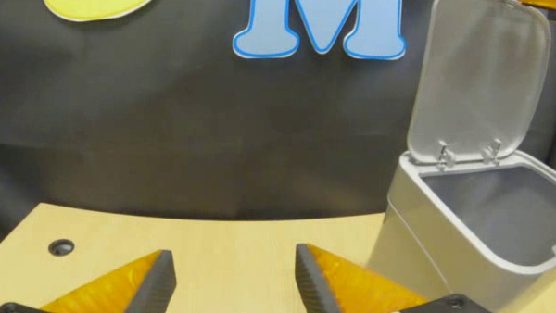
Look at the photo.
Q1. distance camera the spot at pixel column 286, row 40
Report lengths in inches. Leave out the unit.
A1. 19.7

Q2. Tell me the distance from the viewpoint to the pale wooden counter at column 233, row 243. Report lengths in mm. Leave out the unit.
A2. 572

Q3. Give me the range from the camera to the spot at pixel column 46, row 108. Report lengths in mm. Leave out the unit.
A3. 465

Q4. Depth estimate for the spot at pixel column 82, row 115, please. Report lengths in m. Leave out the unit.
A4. 0.488

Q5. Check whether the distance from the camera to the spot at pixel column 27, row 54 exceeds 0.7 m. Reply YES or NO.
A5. NO

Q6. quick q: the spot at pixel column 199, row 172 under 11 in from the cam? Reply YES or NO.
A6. NO

